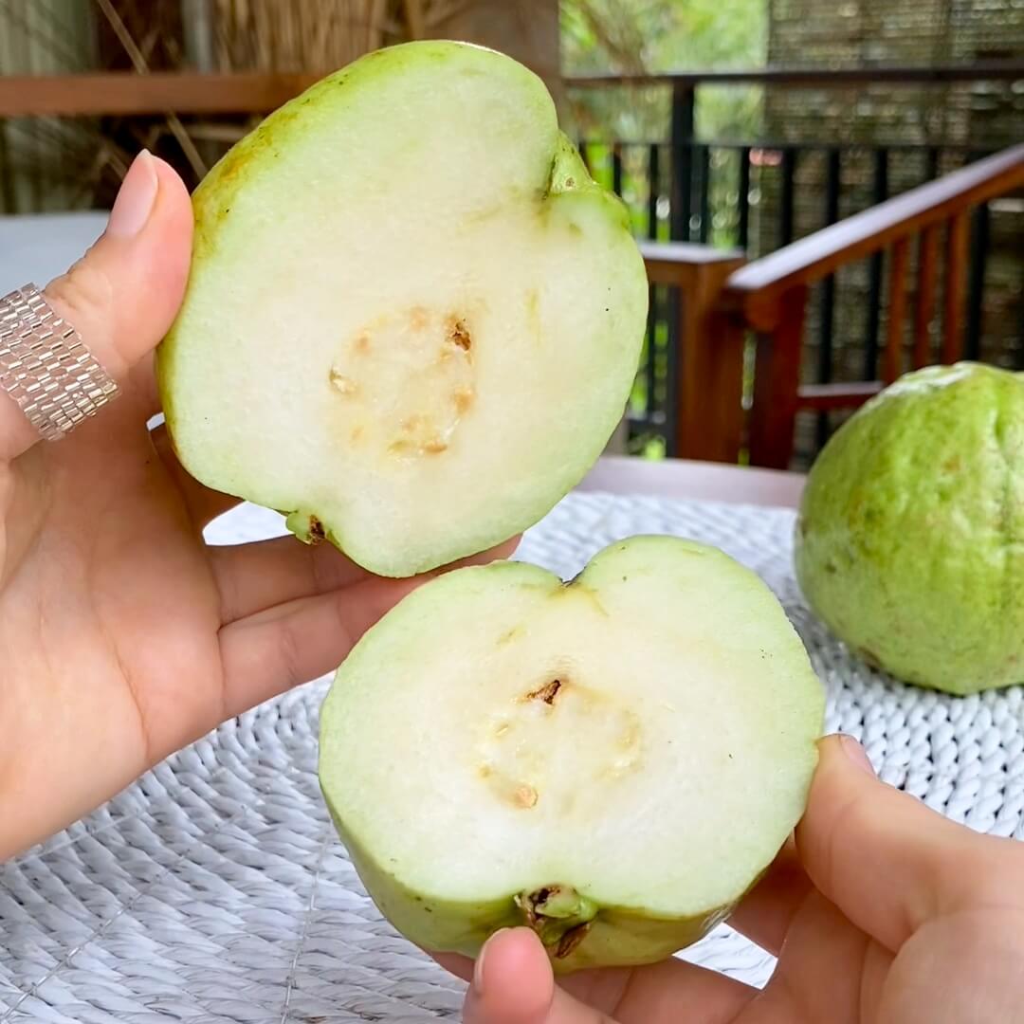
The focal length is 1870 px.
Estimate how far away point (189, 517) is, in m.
0.360
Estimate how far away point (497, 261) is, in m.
0.319
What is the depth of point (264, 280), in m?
0.304
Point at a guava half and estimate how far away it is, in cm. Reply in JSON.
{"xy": [404, 312], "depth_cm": 31.7}
